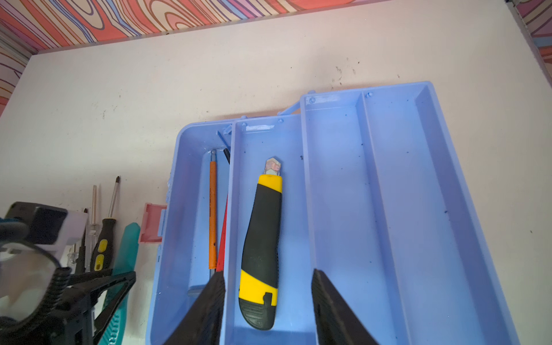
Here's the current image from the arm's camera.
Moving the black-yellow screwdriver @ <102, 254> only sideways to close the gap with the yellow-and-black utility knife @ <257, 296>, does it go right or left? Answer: right
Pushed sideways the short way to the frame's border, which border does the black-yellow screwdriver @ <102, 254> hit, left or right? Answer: left
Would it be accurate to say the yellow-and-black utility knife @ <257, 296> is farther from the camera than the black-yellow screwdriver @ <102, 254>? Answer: no
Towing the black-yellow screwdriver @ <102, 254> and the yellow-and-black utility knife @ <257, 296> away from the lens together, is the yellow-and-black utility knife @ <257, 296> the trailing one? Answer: yes
